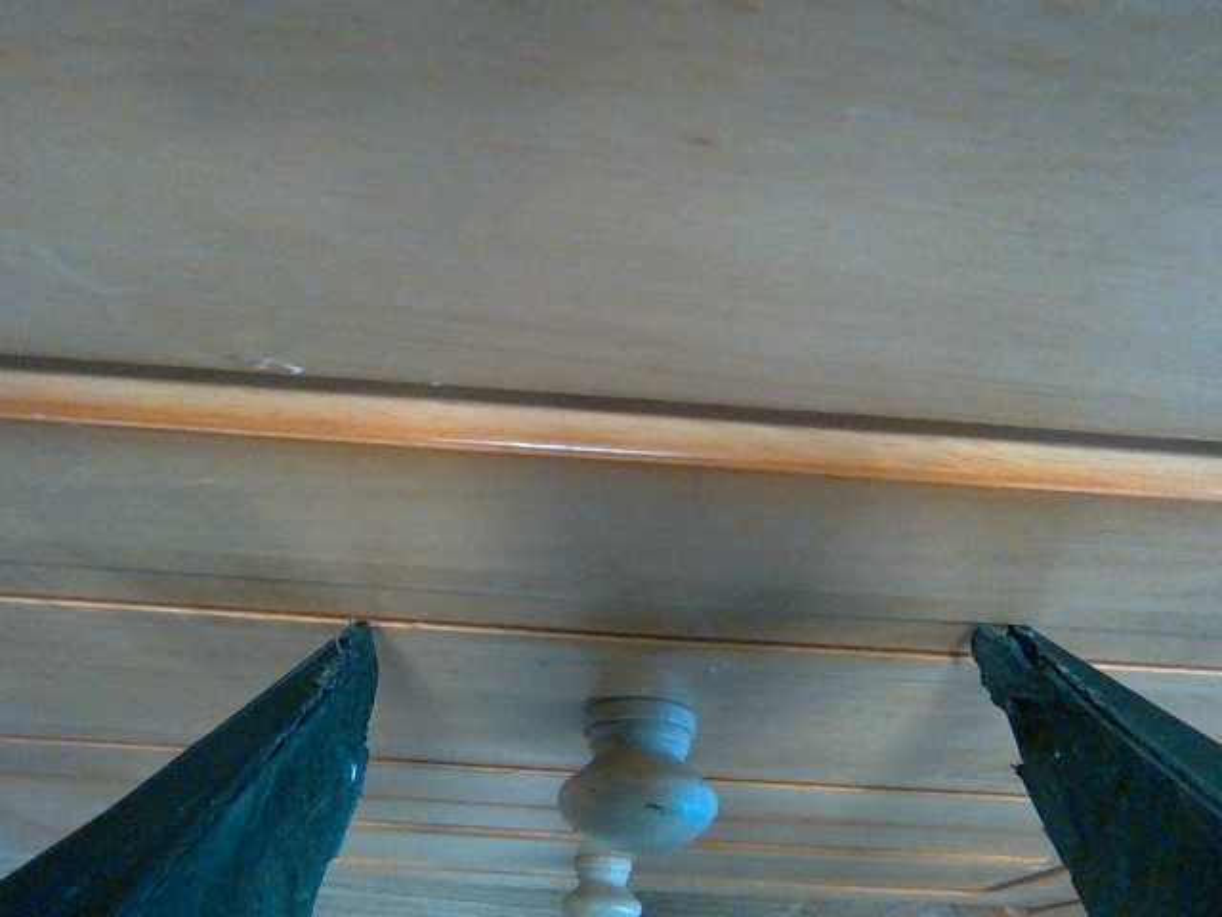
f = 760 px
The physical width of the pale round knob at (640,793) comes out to 0.8 inches.
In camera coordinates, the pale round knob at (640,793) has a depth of 4.4 inches.
